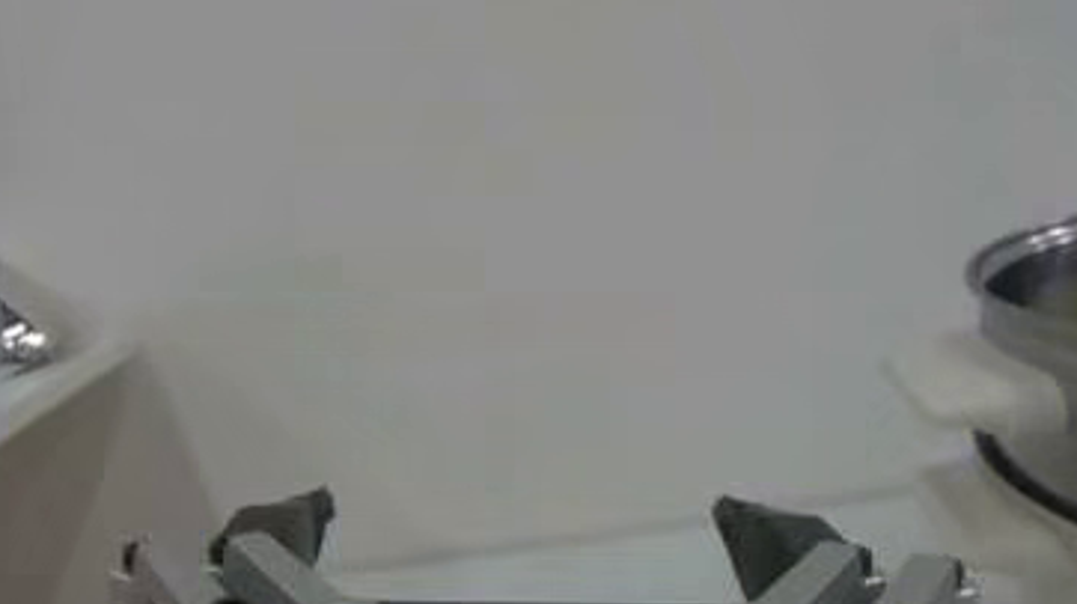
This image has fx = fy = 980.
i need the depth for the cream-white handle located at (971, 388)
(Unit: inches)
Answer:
14.4in.
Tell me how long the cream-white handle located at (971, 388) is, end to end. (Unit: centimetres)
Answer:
6.7cm.
